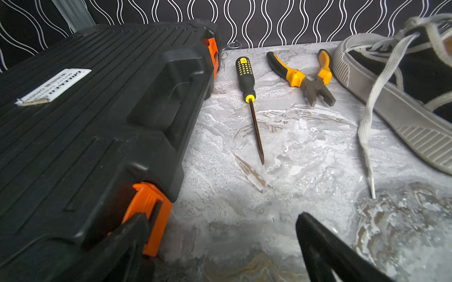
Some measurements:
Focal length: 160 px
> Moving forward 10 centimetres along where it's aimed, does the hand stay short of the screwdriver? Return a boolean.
True
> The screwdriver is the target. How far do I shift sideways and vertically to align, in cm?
3.6 right; 5.2 up
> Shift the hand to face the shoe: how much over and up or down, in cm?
20.5 right; 6.7 up
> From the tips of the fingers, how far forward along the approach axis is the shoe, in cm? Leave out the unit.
13.3
